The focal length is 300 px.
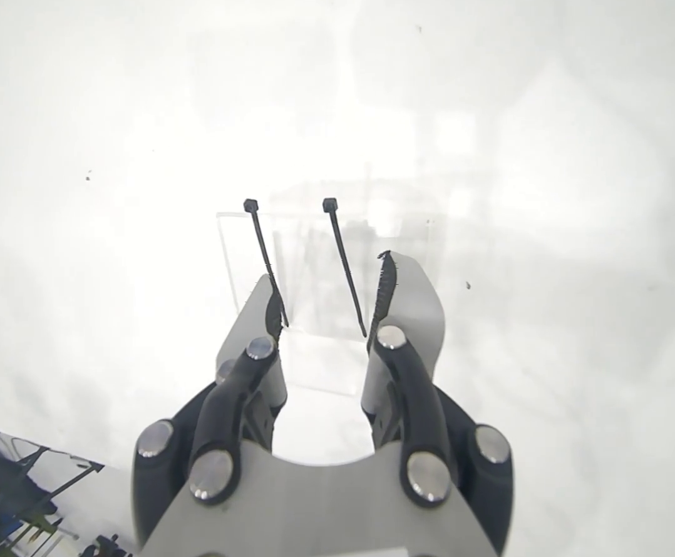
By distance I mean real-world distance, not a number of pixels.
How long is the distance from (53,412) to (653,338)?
1.885 ft

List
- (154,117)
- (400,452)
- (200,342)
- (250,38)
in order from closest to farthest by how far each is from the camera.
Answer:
(400,452) → (250,38) → (154,117) → (200,342)

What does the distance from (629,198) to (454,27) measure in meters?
0.10

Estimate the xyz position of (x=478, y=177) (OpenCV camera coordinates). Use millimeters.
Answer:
(62, -45, 126)

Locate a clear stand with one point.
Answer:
(325,355)

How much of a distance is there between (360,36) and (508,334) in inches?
6.13

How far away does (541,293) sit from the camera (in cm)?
13.9

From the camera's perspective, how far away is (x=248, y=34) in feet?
0.40

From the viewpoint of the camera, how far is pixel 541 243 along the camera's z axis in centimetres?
13.0

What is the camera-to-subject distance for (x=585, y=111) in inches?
4.26

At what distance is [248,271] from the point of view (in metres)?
0.18

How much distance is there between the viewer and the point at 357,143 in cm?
13.1

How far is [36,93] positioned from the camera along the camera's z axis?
6.29 inches

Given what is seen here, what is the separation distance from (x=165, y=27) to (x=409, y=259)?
6.14 inches

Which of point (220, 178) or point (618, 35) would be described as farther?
point (220, 178)

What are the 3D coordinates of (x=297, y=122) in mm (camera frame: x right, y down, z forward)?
(-18, -75, 133)

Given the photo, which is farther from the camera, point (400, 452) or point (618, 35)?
point (618, 35)

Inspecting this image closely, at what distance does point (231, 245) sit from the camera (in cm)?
17.2
